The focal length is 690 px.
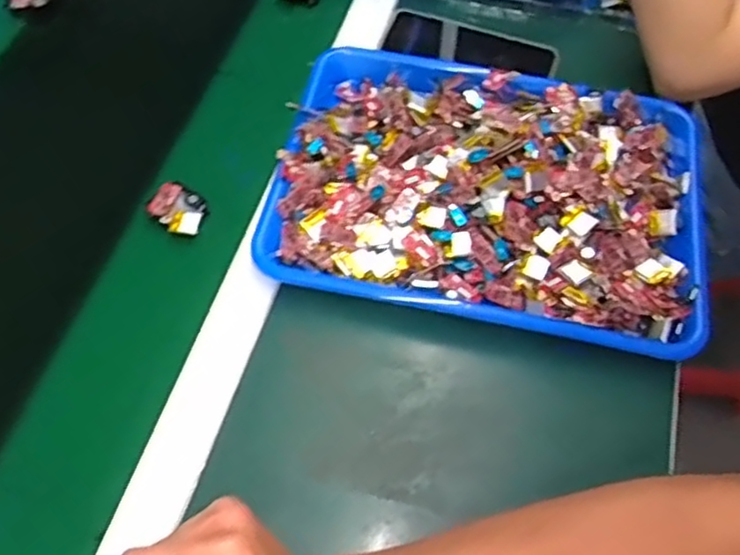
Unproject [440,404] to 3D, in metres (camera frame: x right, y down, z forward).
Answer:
(0.047, 0.086, 0.471)

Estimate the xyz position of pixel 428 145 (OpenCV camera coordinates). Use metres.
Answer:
(0.048, -0.108, 0.569)

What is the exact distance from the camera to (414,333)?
498 millimetres

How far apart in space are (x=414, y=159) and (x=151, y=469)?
0.307 meters

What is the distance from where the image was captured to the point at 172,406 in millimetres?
489

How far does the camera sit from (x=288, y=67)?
0.673m

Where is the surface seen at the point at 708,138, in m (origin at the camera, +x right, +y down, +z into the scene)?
(0.387, -0.158, 0.801)

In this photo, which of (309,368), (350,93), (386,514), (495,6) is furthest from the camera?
(495,6)

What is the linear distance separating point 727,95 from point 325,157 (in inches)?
15.85

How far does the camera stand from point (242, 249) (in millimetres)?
529

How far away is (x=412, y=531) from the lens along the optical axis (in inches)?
17.37

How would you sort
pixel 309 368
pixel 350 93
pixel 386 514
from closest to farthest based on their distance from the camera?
pixel 386 514
pixel 309 368
pixel 350 93

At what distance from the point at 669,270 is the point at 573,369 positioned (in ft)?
0.376

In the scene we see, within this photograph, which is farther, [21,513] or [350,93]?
[350,93]

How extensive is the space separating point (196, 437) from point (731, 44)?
550mm

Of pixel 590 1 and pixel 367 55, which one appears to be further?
pixel 590 1

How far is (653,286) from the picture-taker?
51.3cm

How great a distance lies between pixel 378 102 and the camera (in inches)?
22.52

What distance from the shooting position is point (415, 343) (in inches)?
19.58

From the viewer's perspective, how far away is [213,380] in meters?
0.490

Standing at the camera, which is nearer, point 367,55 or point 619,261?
point 619,261

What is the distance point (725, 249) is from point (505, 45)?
1.225 ft

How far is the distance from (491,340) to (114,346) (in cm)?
27.1
